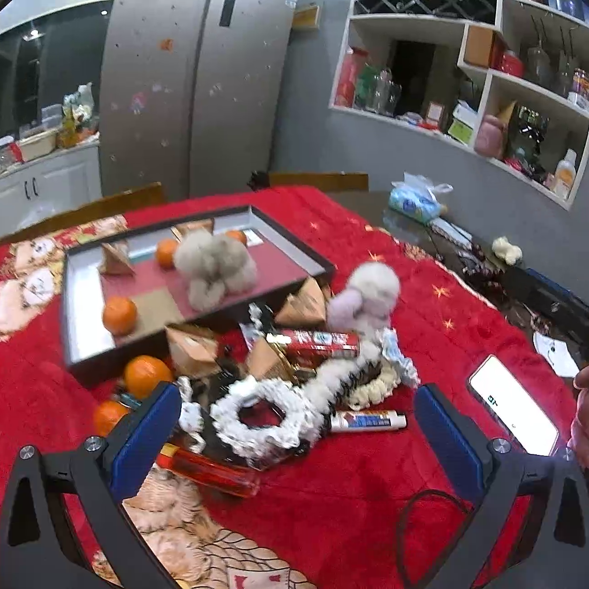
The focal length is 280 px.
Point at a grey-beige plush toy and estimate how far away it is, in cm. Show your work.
Location: (215, 267)
Opposite edges: (195, 230), (227, 294)
Span in pixels = √((227 − 195)² + (294 − 230)²) = 72 px
Real span ≈ 8.0 cm
Distance = focal length × real span ÷ span in pixels = 280 × 8.0 ÷ 72 = 31.1 cm
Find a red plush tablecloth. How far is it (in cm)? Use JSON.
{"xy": [340, 489], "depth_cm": 18.0}
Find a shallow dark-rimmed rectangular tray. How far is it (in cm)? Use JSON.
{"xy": [295, 244], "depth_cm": 38.7}
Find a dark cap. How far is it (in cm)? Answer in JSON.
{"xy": [369, 422], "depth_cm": 21.7}
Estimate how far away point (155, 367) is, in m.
0.198
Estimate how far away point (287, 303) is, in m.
0.275
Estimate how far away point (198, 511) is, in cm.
14.9
